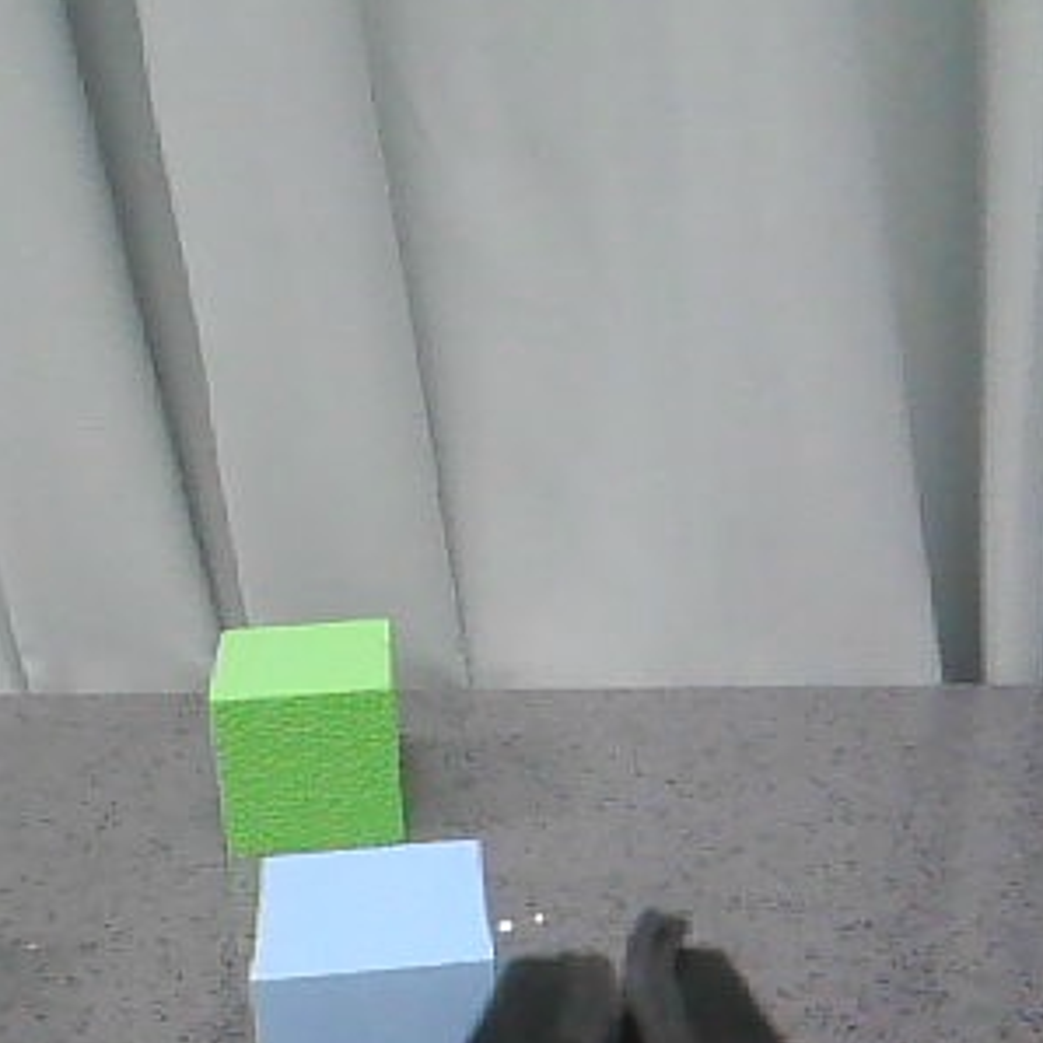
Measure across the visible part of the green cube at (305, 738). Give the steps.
Physical size ≈ 6.0 cm
Opposite edges: (216, 744), (398, 732)
Apparent size = sqrt((398 - 216)^2 + (744 - 732)^2) = 182 px
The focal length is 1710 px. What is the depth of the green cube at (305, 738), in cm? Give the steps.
Depth = focal length * physical size / apparent size = 1710 * 6.0 / 182 = 56.4 cm
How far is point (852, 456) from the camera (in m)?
0.673
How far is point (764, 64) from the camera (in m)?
0.609
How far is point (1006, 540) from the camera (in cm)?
69.4
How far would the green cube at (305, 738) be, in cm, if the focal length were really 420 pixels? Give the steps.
Depth = focal length * physical size / apparent size = 420 * 6.0 / 182 = 13.8 cm
